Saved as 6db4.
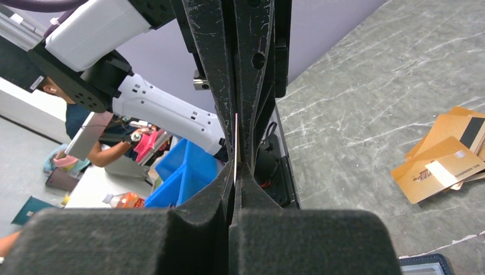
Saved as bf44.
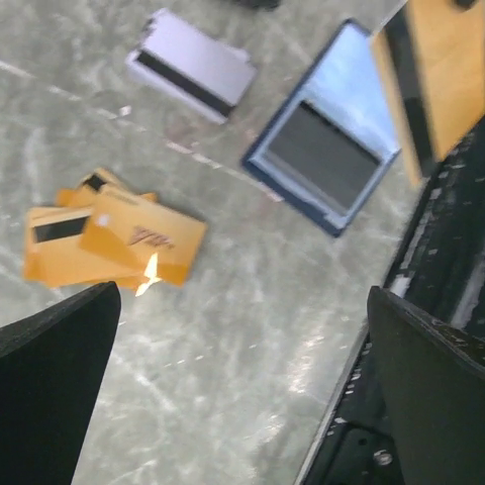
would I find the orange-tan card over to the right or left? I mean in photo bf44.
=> left
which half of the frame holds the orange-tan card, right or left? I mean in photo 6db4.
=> right
